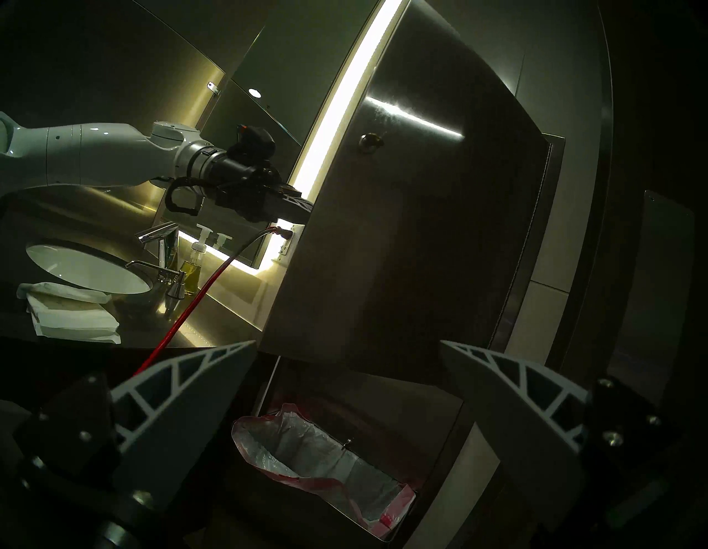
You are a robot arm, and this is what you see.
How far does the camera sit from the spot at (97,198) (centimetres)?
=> It's roughly 96.5 cm from the lens.
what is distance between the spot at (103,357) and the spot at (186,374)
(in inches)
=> Best guess: 15.2 in.
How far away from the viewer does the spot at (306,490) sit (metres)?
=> 0.436 m from the camera.
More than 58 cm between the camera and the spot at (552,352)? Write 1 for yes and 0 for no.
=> 0
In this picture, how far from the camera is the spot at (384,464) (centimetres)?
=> The depth is 55.4 cm.
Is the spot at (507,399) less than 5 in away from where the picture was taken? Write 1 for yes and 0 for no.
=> 1
